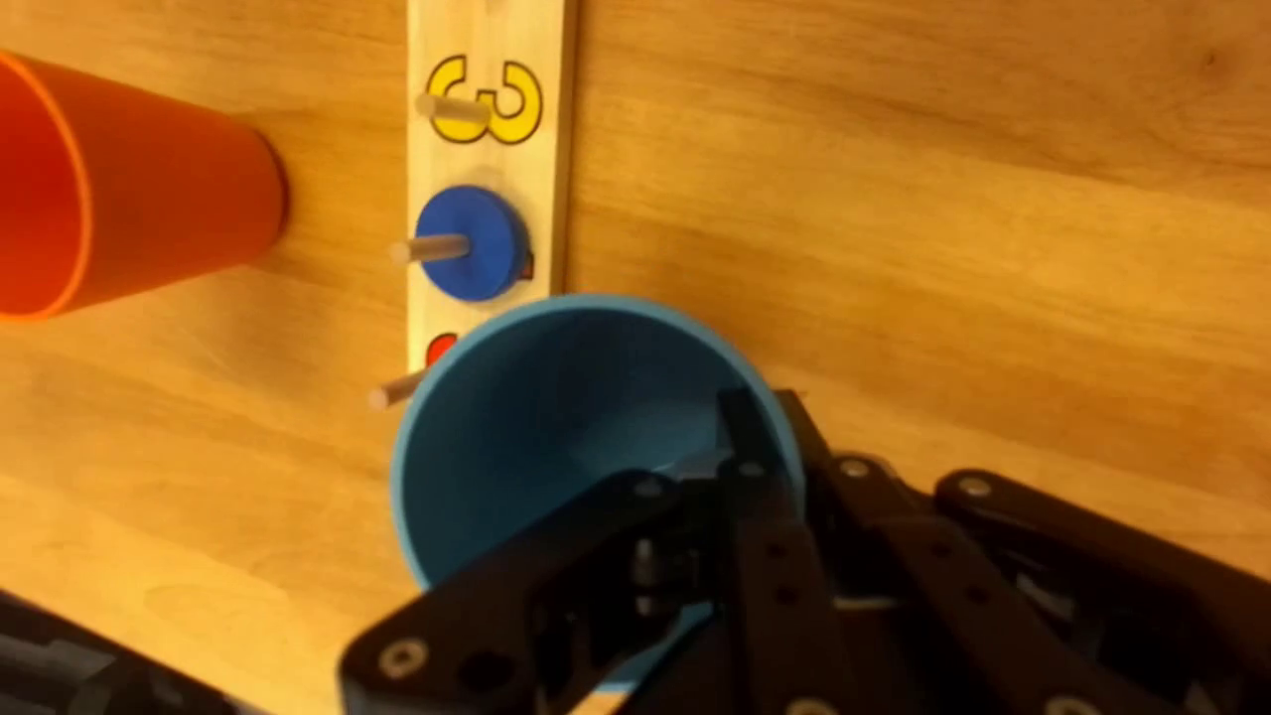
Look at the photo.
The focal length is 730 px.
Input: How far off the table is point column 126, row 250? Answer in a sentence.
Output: It's 2.6 inches up.
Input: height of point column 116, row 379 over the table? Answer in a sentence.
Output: Its height is 0.0 inches.
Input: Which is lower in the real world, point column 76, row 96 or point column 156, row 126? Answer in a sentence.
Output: Point column 156, row 126 is lower.
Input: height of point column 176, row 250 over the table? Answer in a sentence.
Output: It's 1.9 inches up.
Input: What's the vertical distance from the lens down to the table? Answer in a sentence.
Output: The camera is at 8.9 inches.
